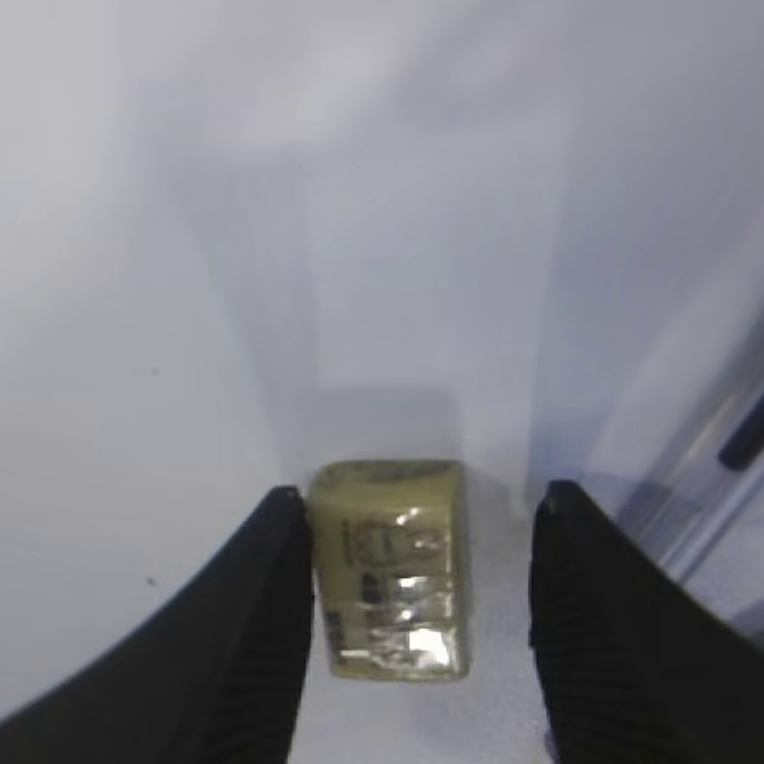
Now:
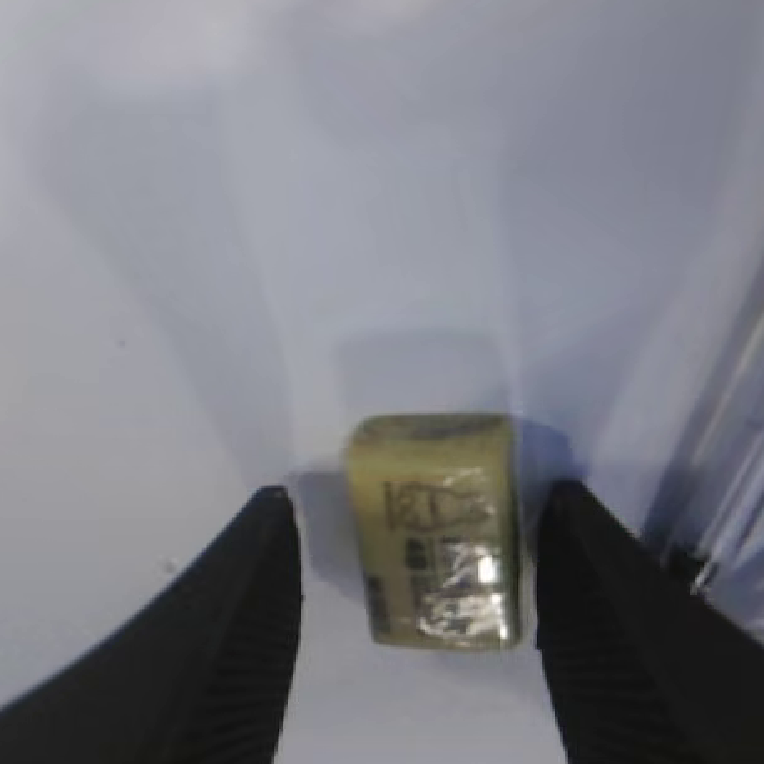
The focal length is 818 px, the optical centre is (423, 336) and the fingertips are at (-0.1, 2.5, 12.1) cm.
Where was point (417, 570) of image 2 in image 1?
[371, 604]
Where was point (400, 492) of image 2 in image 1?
[357, 530]
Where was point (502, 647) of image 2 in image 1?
[452, 679]
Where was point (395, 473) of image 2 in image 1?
[353, 513]
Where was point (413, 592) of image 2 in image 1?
[368, 625]
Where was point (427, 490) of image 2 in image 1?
[382, 528]
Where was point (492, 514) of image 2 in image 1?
[442, 550]
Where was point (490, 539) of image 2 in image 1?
[440, 574]
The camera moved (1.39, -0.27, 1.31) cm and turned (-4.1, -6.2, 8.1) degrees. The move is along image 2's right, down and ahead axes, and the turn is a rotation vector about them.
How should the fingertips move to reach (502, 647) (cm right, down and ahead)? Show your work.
Match in image 1: (452, 679)
Lens distortion: small
Corrected for the turn = (452, 679) rotated by (4.1, 6.2, -8.1) degrees = (583, 603)
Disparity in x = 583 − 502 = 81 px
Pixels from centre = 583 − 423 = 160 px
Depth = (focal length × move right − pixels from centre × move ahead) ÷ disparity = (818 × 1.39 − 160 × 1.31) ÷ 81 = (1137.02 − 209.6) ÷ 81 = 927.42 ÷ 81 = 11.4 cm
Right of the camera = (x − centre x) × depth ÷ focal length = (502 − 423) × 11.4 ÷ 818 = 1.1 cm
Down from the camera = (y − centre y) × depth ÷ focal length = (647 − 336) × 11.4 ÷ 818 = 4.3 cm
From the fingertips = (right, down, depth) − fingertips = (1.1, 4.3, 11.4) − (-0.1, 2.5, 12.1) = (1.2, 1.8, -0.7) cm
Would closing now pinch that exact spot? maybe
